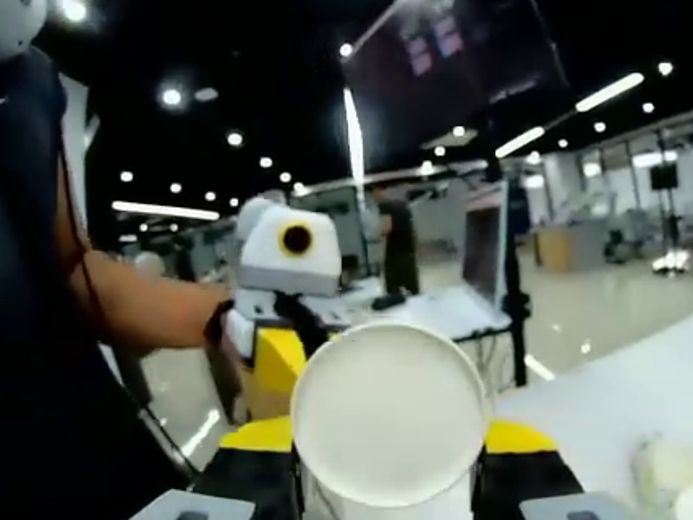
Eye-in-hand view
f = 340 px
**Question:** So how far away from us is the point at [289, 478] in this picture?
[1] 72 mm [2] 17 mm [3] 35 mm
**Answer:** [1] 72 mm

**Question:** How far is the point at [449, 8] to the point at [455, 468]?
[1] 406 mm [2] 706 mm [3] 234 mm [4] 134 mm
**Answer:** [2] 706 mm

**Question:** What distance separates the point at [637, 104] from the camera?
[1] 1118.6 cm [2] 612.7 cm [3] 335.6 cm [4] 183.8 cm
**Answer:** [3] 335.6 cm

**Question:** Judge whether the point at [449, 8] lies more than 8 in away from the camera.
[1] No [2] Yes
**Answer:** [2] Yes

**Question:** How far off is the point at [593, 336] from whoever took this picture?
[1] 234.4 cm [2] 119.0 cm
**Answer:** [1] 234.4 cm

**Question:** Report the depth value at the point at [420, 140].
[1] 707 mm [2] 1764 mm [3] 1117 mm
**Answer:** [1] 707 mm

